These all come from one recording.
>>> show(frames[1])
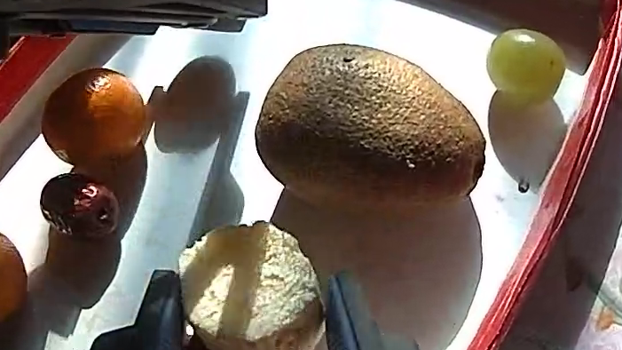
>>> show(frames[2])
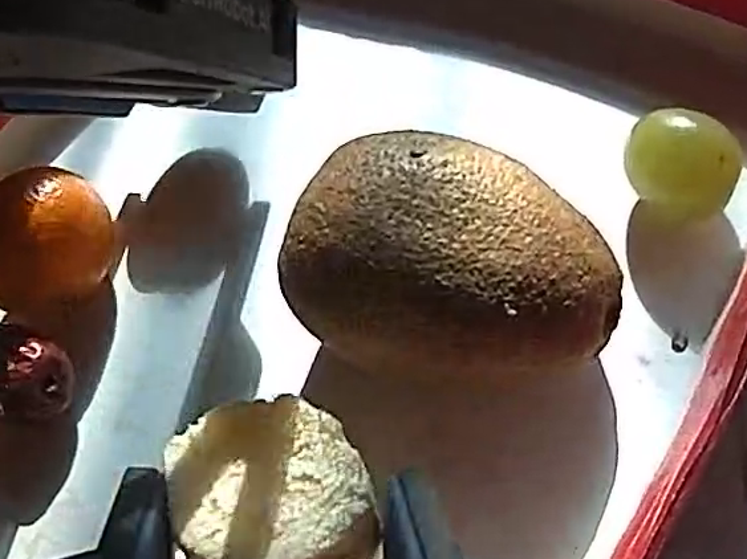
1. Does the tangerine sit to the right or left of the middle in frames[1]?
Left
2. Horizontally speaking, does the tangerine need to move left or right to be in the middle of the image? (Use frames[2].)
Right
